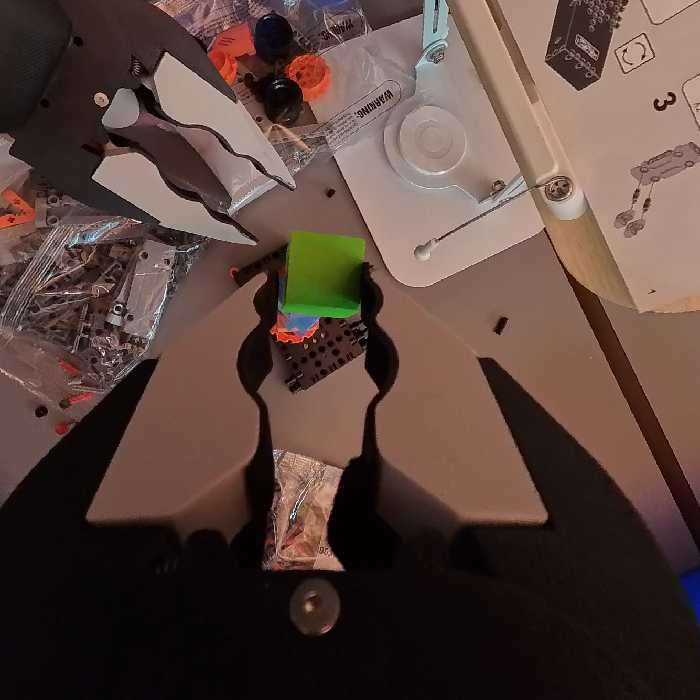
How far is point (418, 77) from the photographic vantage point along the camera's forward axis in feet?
1.182

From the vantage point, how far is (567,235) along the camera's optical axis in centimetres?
21.9

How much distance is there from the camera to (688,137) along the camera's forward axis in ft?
0.586

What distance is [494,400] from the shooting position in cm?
8.7

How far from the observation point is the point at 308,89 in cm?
32.9

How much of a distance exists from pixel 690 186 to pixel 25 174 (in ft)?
1.338

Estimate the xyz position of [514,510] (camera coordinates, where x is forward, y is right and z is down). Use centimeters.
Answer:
(6.8, 2.5, 2.4)

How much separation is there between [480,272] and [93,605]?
0.374 meters

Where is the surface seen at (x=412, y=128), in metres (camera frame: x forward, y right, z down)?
(0.355, 0.054, -0.194)

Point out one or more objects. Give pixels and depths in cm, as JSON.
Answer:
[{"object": "green cube", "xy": [323, 273], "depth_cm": 13.6}, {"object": "instruction booklet", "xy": [660, 55], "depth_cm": 17.3}]

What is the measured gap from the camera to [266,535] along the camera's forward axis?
0.333 m

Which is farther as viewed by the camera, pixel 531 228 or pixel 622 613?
pixel 531 228

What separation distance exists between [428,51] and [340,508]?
1.261 ft

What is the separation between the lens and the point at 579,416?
1.306ft

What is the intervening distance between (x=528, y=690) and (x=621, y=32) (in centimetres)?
23.3

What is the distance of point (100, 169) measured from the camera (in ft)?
0.638
